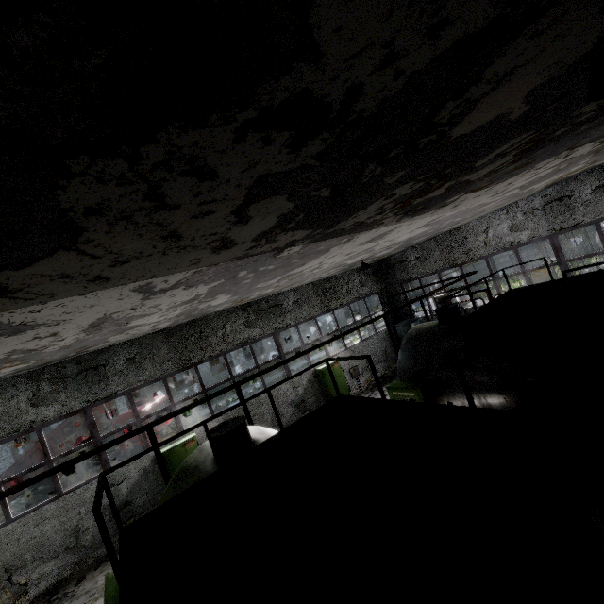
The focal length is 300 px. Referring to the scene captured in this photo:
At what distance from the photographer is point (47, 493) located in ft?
54.0

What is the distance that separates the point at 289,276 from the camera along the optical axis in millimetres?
10367

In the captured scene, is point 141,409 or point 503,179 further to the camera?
point 141,409

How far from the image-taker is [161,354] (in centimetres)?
1234

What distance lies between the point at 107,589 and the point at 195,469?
219cm

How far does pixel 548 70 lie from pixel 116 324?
27.1ft

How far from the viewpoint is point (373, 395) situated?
1619cm

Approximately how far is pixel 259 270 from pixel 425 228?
6.93 metres

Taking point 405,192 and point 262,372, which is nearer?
point 405,192

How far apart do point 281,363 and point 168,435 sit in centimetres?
1209

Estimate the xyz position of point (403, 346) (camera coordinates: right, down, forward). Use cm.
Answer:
(345, 152, 1026)

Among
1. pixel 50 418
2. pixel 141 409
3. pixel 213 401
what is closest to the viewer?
pixel 50 418

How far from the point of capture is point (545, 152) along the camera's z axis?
17.9 ft

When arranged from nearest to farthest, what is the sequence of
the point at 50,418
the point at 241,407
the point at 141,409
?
the point at 50,418 → the point at 241,407 → the point at 141,409

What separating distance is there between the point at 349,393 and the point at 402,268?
828 centimetres

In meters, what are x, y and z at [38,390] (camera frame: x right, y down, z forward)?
(-8.91, 2.98, 10.20)

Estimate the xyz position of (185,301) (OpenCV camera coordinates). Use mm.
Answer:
(-2892, -12, 7492)

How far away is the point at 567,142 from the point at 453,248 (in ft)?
36.1

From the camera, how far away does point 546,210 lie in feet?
40.7

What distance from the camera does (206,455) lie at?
592 cm

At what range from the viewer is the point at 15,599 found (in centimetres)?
902

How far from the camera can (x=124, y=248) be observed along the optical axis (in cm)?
292

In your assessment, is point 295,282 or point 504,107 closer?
point 504,107
